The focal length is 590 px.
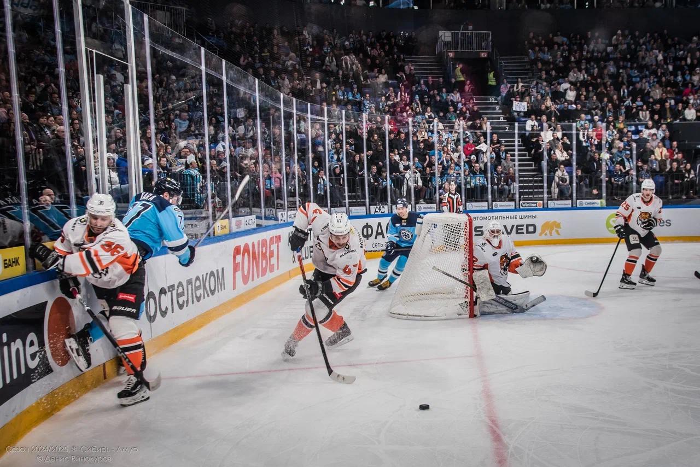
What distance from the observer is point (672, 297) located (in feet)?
22.2

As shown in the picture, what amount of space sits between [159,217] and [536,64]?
1720cm

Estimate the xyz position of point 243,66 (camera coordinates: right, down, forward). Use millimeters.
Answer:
(-2578, -4036, 14219)

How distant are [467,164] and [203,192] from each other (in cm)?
717

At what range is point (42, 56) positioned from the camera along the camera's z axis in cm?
384

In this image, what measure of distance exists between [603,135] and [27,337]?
12177 mm

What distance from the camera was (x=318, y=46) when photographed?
16.7 metres

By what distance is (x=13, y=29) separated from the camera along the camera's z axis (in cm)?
350

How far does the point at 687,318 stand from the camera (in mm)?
5684

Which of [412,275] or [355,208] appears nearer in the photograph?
[412,275]

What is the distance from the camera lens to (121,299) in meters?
3.82

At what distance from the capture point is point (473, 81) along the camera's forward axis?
18.8 meters

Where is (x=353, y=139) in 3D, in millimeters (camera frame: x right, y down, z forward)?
(55, -1727, 10742)

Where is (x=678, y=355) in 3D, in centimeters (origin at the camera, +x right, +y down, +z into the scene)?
(250, 93, 446)

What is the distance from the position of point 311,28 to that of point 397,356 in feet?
49.0

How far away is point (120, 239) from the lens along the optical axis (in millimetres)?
3590

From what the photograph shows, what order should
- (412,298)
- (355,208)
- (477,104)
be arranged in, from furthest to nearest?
1. (477,104)
2. (355,208)
3. (412,298)

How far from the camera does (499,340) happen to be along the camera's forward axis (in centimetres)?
507

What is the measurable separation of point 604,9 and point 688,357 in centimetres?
1929

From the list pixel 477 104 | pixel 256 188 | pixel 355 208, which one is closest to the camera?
pixel 256 188

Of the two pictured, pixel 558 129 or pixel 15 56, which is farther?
pixel 558 129

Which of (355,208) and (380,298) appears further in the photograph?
(355,208)

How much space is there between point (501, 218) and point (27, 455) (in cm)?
1109
